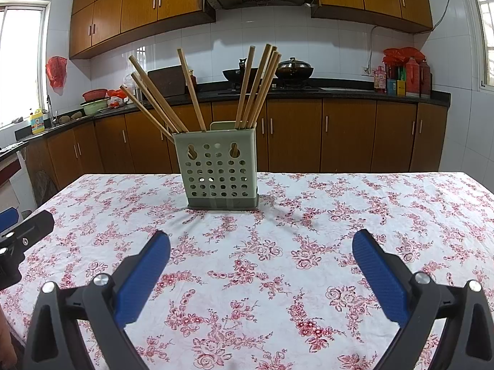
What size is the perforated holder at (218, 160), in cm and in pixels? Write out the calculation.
Actual size ≈ 15.1 cm
Opposite edges: (213, 122), (217, 208)
Size in the image = sqrt((217 - 213)^2 + (208 - 122)^2) = 86 px
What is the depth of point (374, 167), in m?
1.561
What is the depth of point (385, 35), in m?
1.617
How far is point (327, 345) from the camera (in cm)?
15.2
